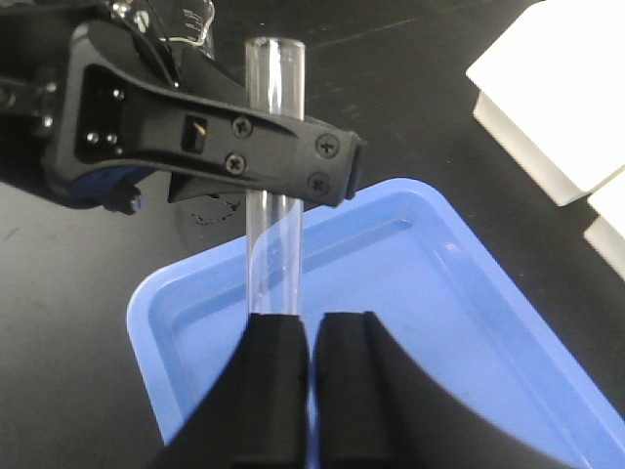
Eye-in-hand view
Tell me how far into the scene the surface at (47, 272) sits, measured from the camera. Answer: 373 mm from the camera.
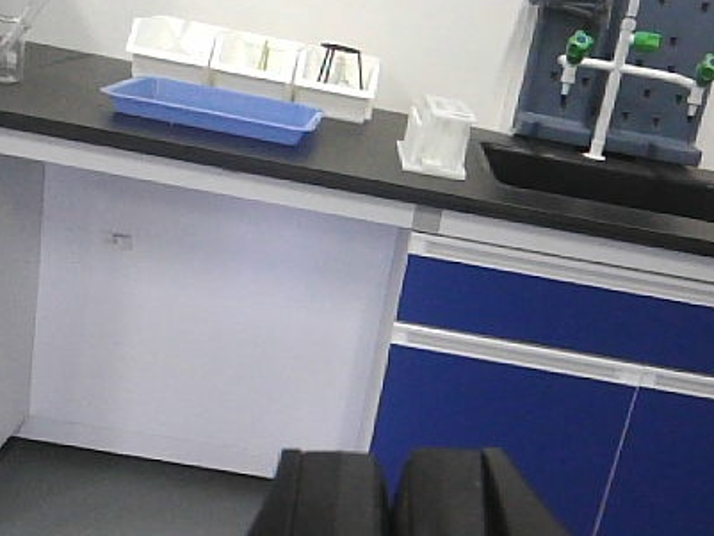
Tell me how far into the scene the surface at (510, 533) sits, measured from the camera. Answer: 91 mm from the camera.
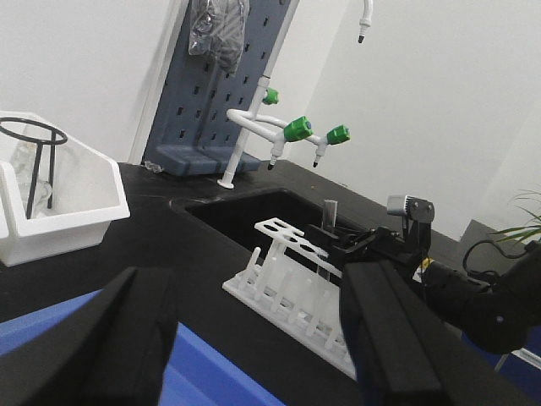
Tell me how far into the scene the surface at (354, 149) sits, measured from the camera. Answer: 1575 mm from the camera.
